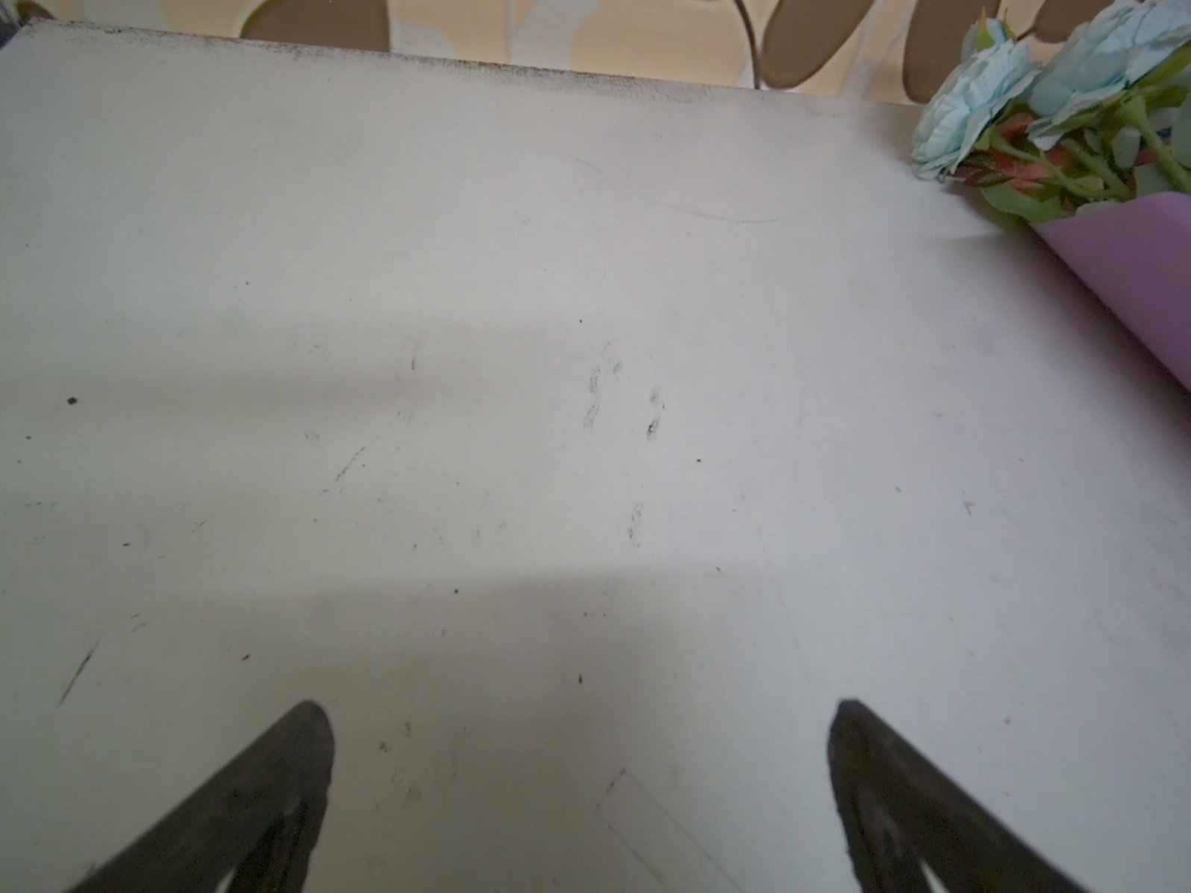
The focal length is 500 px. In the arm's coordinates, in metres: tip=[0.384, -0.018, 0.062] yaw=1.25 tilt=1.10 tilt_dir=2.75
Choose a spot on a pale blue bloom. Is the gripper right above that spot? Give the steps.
Pale blue bloom: at (994, 76)
Spot straight below the gripper: (553, 765)
Gap right in the image ≈ 0.239 m
Gap up in the image ≈ 0.309 m
Image right, in the arm's axes = (cos(yaw), sin(yaw)) = (cos(1.25), sin(1.25)) = (0.315, 0.949)
Image up, in the arm's axes = (-sin(yaw), cos(yaw)) = (-0.949, 0.315)
Move = gap right × image right + gap up × image up = 0.239 × (0.315, 0.949) + 0.309 × (-0.949, 0.315) = (-0.218, 0.324) m
New position = tip + move = (0.384, -0.018) + (-0.218, 0.324) = (0.166, 0.306) m
Length of the move = √((-0.218)² + 0.324²) = 0.391 m
Lined up (within 0.02 m)? 0.391 ≥ 0.02, so no
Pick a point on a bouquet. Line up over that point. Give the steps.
Bouquet: at (1147, 113)
Spot straight below the gripper: (553, 765)
Gap right in the image ≈ 0.295 m
Gap up in the image ≈ 0.263 m
Image right, in the arm's axes = (cos(yaw), sin(yaw)) = (cos(1.25), sin(1.25)) = (0.315, 0.949)
Image up, in the arm's axes = (-sin(yaw), cos(yaw)) = (-0.949, 0.315)
Move = gap right × image right + gap up × image up = 0.295 × (0.315, 0.949) + 0.263 × (-0.949, 0.315) = (-0.157, 0.363) m
New position = tip + move = (0.384, -0.018) + (-0.157, 0.363) = (0.227, 0.345) m
Length of the move = √((-0.157)² + 0.363²) = 0.395 m
Lined up to begin with (within 0.02 m)? 0.395 ≥ 0.02, so no
